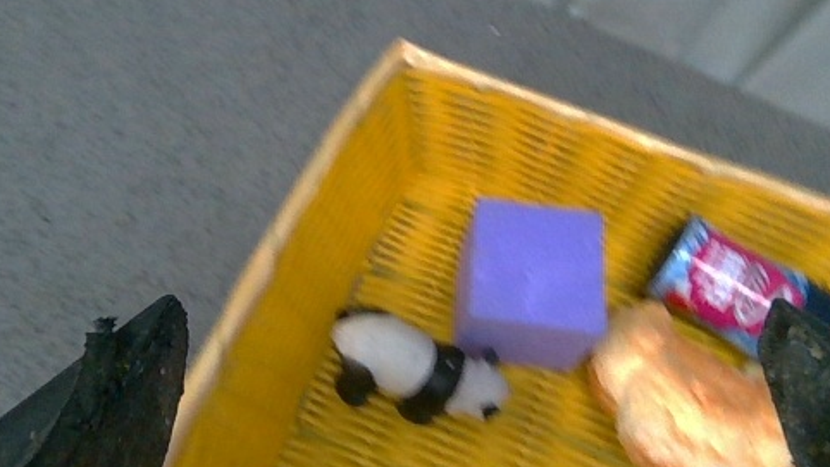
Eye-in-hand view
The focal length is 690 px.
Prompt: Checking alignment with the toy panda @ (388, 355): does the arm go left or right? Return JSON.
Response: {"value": "left"}

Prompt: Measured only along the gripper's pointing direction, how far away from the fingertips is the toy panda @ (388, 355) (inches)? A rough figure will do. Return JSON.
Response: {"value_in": 5}

